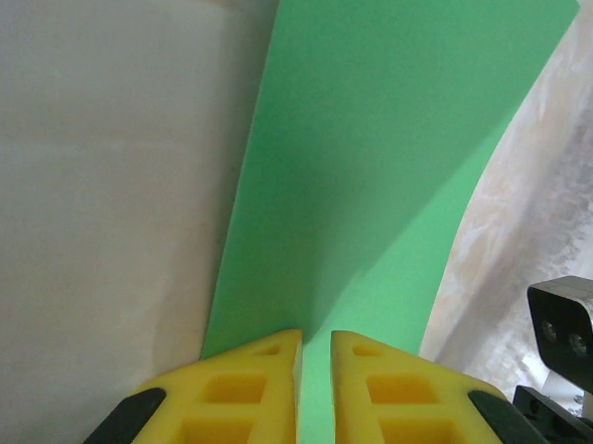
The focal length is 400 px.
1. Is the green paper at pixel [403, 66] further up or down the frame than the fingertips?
Up.
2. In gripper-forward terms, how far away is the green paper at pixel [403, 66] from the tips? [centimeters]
2.0 cm.
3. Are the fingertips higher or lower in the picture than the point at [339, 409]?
Higher.
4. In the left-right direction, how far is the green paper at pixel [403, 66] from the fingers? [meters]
0.018 m right.
